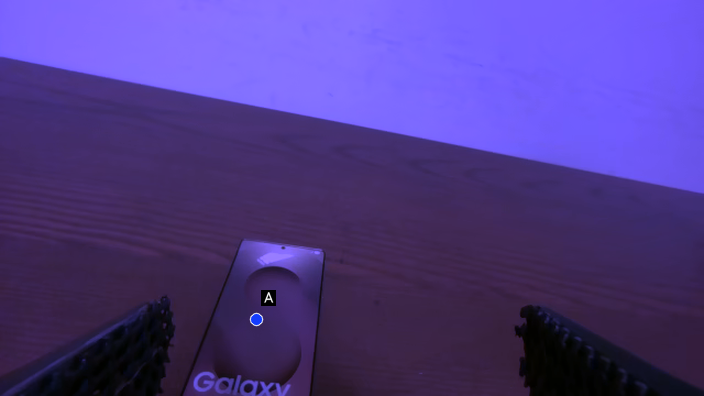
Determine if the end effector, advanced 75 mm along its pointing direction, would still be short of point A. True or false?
True.

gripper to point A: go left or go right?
Looks like left.

